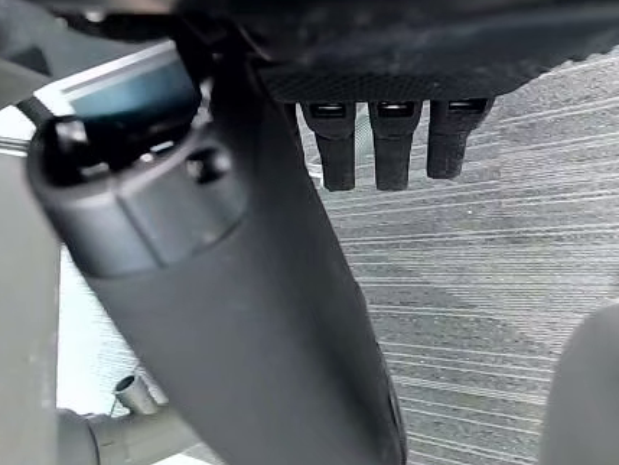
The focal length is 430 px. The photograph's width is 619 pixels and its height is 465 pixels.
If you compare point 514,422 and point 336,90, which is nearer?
point 336,90

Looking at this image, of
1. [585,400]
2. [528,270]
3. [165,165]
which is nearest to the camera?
[165,165]

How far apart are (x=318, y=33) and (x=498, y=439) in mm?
683

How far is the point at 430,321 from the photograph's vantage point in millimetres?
657

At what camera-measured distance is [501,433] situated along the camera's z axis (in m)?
0.591

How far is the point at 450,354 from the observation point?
2.089 feet

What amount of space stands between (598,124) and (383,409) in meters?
0.578

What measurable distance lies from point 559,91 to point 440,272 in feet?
0.989

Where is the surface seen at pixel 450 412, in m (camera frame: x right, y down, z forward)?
(0.214, 0.273, 0.639)

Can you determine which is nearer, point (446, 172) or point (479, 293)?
point (446, 172)

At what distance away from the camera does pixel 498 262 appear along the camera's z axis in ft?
1.931

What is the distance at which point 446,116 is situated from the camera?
0.383ft

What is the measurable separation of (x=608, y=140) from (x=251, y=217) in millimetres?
596

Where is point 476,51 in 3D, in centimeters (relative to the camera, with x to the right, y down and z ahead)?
(2.4, -2.6, 5.8)

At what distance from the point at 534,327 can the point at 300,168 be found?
0.601m

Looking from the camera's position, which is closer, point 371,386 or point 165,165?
point 165,165

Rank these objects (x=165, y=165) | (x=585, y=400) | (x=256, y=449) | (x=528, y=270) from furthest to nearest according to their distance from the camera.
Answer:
(x=528, y=270) → (x=585, y=400) → (x=256, y=449) → (x=165, y=165)

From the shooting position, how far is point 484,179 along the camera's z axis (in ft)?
1.969

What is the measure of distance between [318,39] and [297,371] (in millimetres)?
46

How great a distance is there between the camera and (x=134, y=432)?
0.406 meters

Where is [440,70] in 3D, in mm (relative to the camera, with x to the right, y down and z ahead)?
(20, -25, 65)

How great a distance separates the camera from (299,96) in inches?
3.31

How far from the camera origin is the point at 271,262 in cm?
5.6
